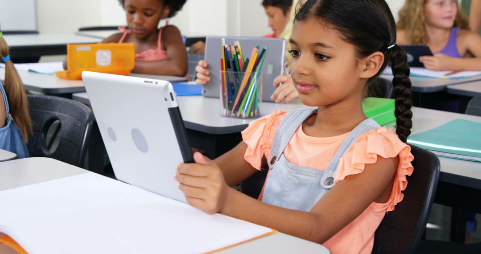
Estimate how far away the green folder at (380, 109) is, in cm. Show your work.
Edge pixels: (362, 109), (394, 109)
True span across the view ~ 9.2 cm
Apparent span = 394 - 362 = 32 px
Focal length ~ 560 px
Distance from the camera = focal length * true span / apparent span = 560 * 9.2 / 32 = 161.0 cm
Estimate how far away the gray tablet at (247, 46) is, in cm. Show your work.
Edge pixels: (204, 59), (284, 59)
True span across the view ~ 28.8 cm
Apparent span = 284 - 204 = 80 px
Distance from the camera = focal length * true span / apparent span = 560 * 28.8 / 80 = 201.6 cm
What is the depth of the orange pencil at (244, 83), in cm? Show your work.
Edge pixels: (256, 47), (232, 113)
True span across the view ~ 22.0 cm
Apparent span = sqrt((256 - 232)**2 + (113 - 47)**2) = 70 px
Distance from the camera = focal length * true span / apparent span = 560 * 22.0 / 70 = 176.0 cm
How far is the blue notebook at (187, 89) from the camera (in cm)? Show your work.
Edge pixels: (173, 89), (202, 89)
True span across the view ~ 11.6 cm
Apparent span = 202 - 173 = 29 px
Distance from the camera = focal length * true span / apparent span = 560 * 11.6 / 29 = 224.0 cm
